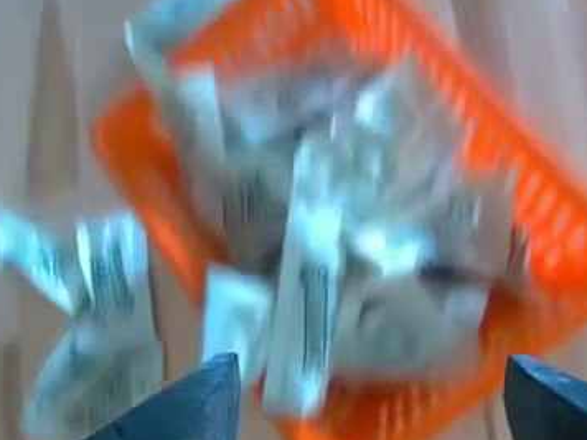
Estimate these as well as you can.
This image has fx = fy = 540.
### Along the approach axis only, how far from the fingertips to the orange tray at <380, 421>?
59mm.

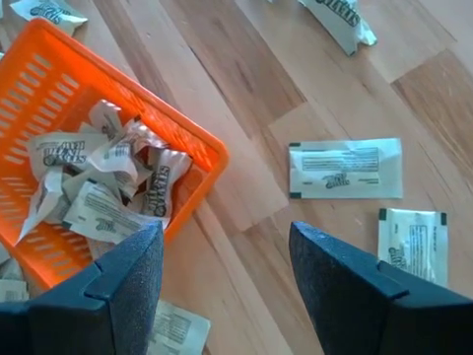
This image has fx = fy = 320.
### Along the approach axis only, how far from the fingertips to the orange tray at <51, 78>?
134mm.

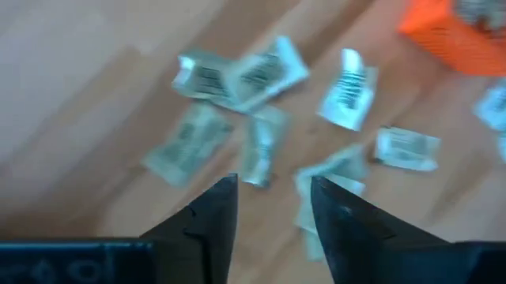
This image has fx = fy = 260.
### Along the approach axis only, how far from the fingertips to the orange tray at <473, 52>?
117mm.

